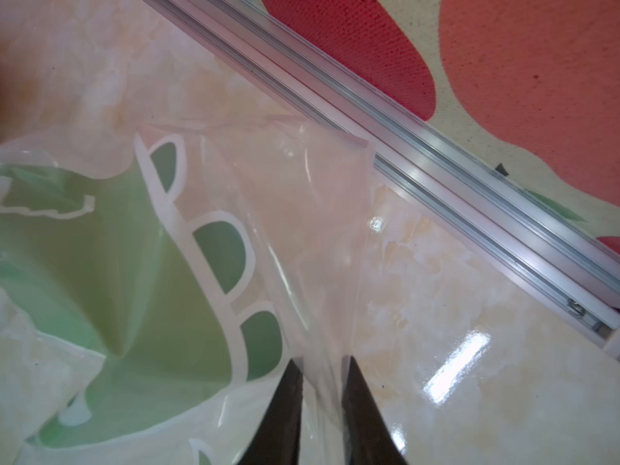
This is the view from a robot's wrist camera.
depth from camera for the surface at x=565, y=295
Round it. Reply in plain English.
The surface at x=565, y=295 sits 17 centimeters from the camera.
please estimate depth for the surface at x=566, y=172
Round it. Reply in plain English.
The surface at x=566, y=172 lies at roughly 17 centimeters from the camera.
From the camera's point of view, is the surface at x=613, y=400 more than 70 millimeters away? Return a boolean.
True
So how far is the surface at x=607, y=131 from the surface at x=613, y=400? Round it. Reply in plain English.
The surface at x=607, y=131 and the surface at x=613, y=400 sit about 14 centimeters from each other.
